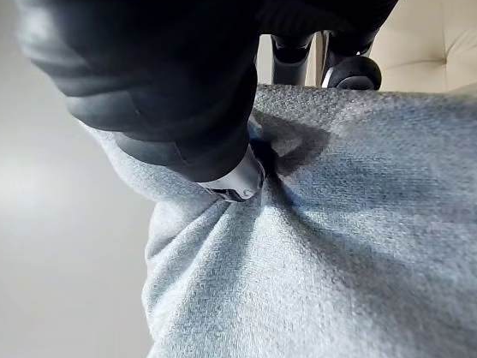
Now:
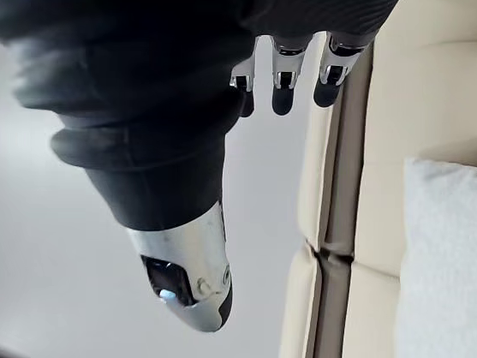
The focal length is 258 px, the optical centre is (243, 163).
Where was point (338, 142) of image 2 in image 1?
hidden
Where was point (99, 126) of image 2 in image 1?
on the gripper
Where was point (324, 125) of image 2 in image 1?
hidden
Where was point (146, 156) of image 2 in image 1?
on the gripper
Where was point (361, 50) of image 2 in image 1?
on the gripper
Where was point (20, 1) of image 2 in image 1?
on the gripper
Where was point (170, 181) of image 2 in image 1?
on the gripper
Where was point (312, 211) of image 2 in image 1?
hidden
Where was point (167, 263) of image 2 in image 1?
on the gripper
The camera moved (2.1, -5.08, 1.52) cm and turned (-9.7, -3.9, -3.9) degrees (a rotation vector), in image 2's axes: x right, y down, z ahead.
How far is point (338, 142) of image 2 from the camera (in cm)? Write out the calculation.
Same point in image 1: hidden, so can't triangulate
Estimated depth ≈ 63.1 cm
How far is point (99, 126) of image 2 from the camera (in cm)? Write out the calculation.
Same point in image 1: it moves with the camera, so can't triangulate
Estimated depth ≈ 5.4 cm
